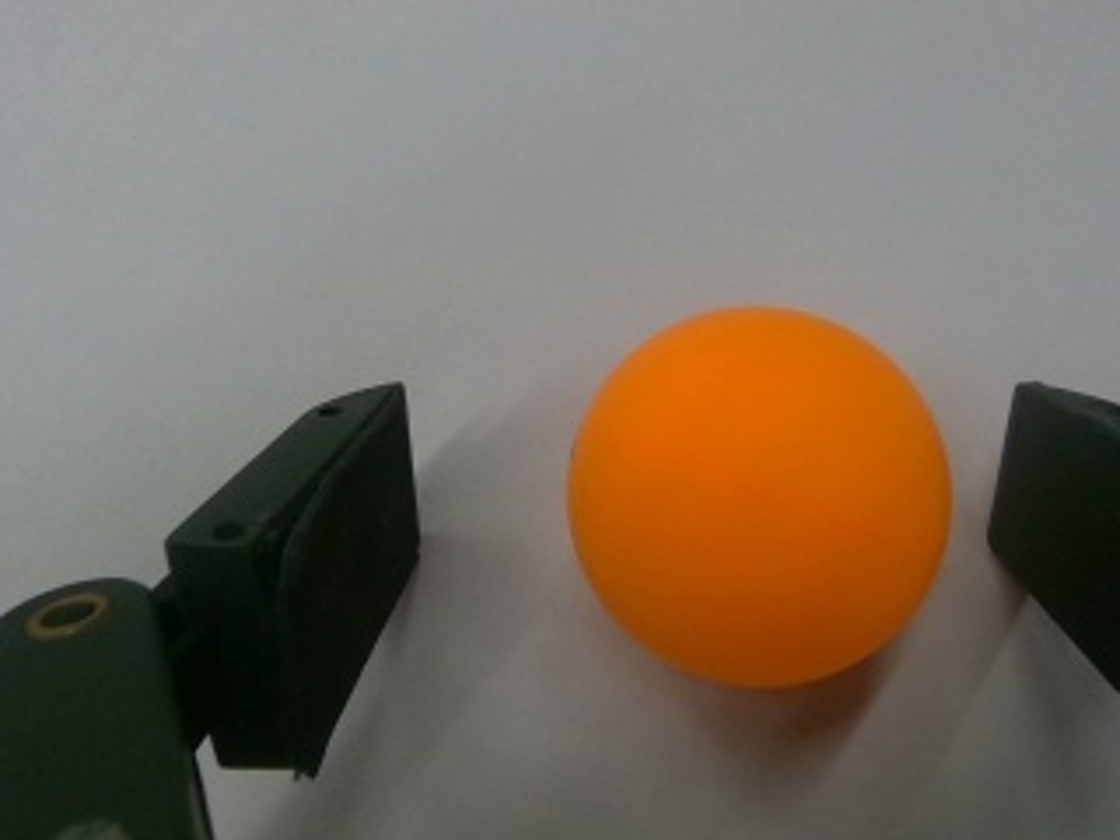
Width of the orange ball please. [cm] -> 3.8 centimetres
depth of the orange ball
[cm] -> 6.8 centimetres
